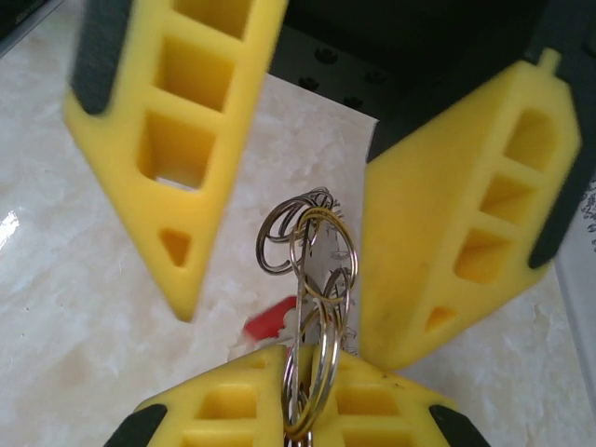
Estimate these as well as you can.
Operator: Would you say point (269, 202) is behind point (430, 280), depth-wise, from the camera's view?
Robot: Yes
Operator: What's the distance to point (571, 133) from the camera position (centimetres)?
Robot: 6.7 cm
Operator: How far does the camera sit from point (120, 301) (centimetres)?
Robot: 26.9 cm
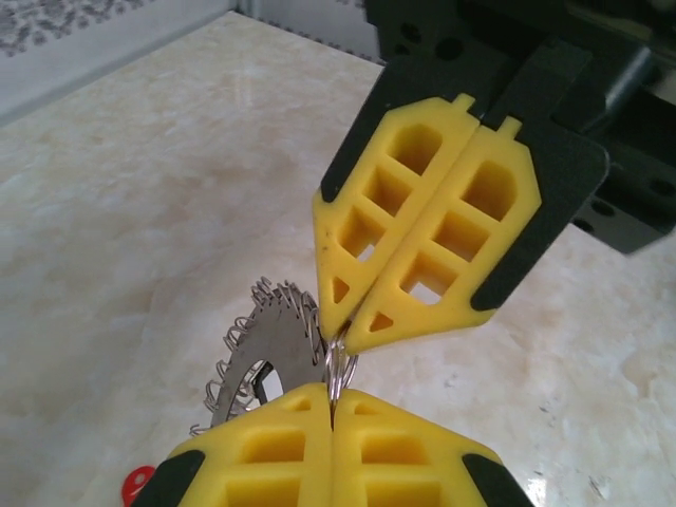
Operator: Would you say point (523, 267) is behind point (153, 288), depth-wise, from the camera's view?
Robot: No
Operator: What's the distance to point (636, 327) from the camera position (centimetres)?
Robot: 36.8 cm
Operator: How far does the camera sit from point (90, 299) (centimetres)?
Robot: 30.9 cm
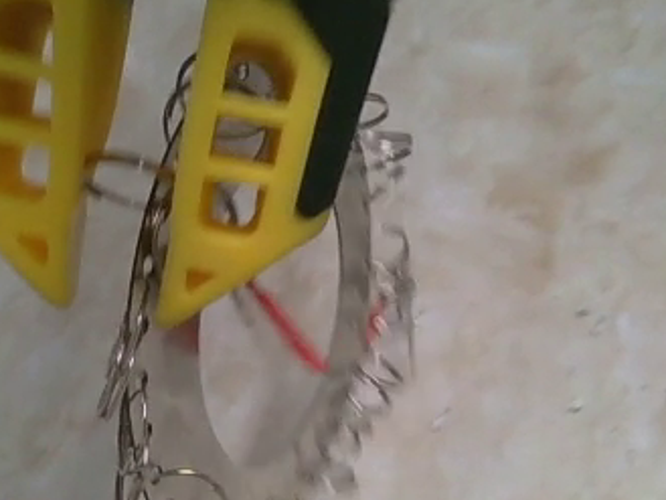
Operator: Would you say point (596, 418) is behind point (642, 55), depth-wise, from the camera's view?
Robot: No
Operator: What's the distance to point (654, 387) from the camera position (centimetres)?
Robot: 31.9 cm
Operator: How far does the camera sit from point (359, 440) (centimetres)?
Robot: 33.0 cm
